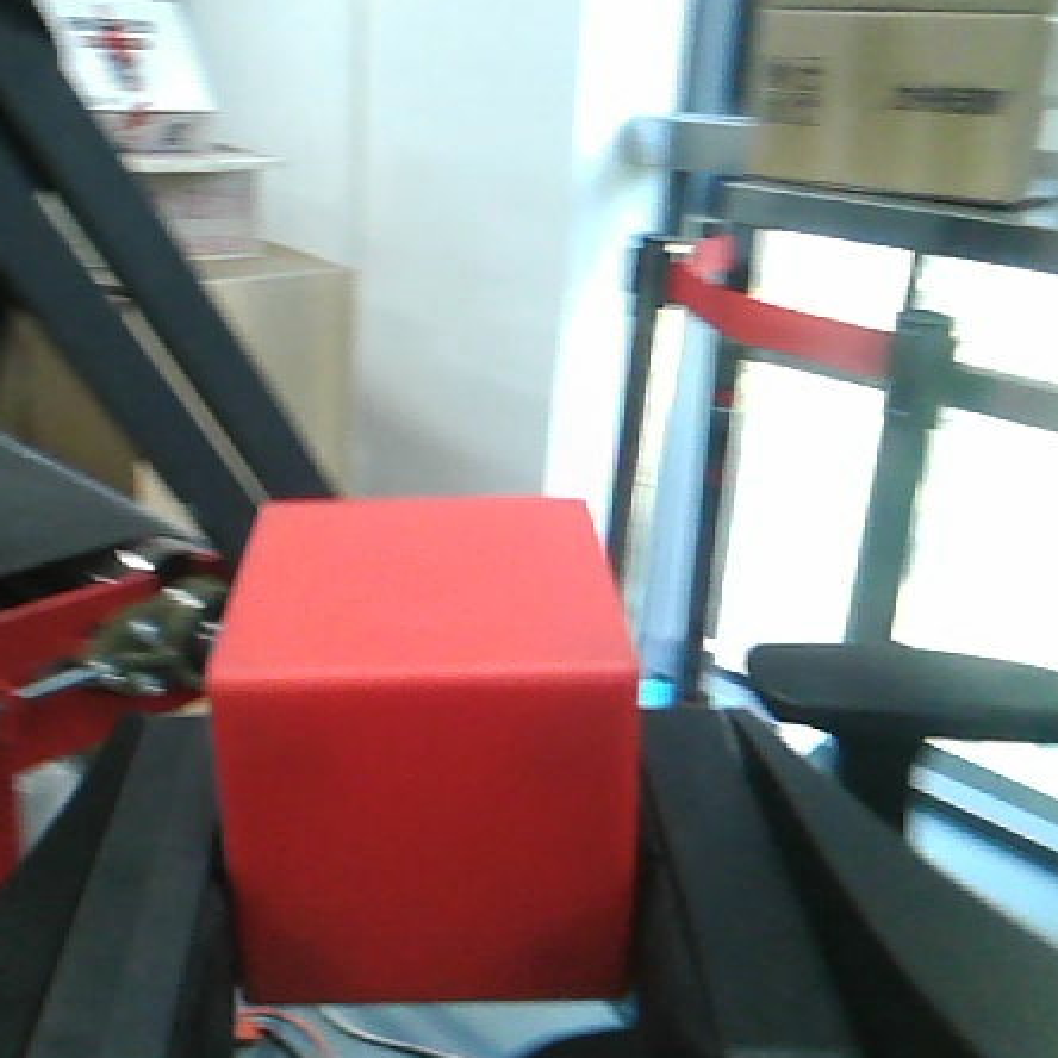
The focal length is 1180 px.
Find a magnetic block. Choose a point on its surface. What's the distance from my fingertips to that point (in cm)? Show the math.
Where the fingertips would meet: at (418, 761), depth ≈ 12.0 cm
Magnetic block: at (425, 749), depth ≈ 9.1 cm
Forward = object depth - fingertip depth = 9.1 - 12.0 = -2.9 cm
Right of the fingertips ≈ 0.1 cm
Down from the fingertips ≈ -0.8 cm
Total distance = √(forward² + right² + down²) = √((-2.9)² + 0.1² + (-0.8)²) = 3.0 cm
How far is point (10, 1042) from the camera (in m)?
0.071
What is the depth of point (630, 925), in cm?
9.7
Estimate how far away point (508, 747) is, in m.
0.091
